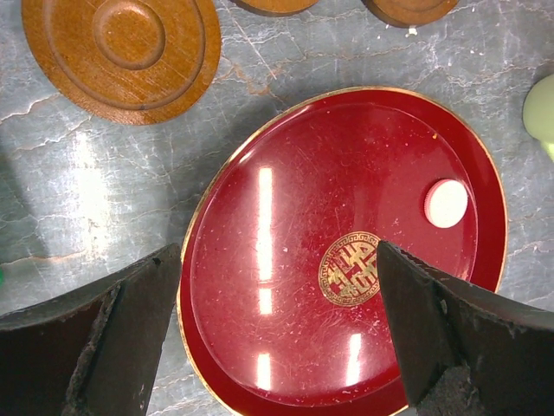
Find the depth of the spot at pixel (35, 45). 19.0 cm
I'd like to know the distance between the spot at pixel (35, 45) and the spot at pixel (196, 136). 10.2 cm
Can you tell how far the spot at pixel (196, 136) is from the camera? 23.8 cm
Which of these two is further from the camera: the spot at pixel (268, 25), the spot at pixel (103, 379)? The spot at pixel (268, 25)
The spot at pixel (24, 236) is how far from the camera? 21.8 cm
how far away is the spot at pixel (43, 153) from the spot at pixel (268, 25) 17.1 cm
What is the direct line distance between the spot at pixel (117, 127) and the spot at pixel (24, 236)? 9.2 cm
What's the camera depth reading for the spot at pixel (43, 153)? 21.2 cm
